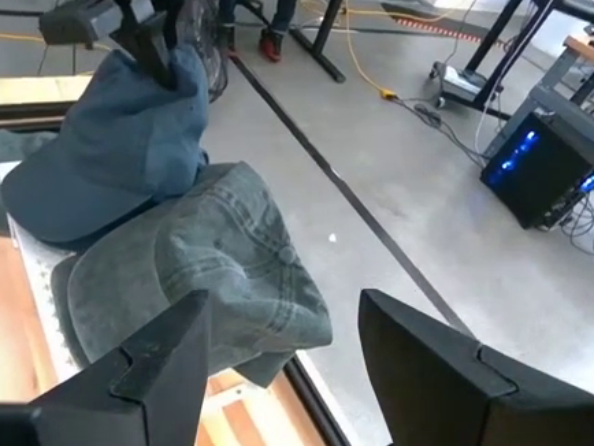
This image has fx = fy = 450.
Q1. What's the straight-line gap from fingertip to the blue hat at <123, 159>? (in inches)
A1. 13.1

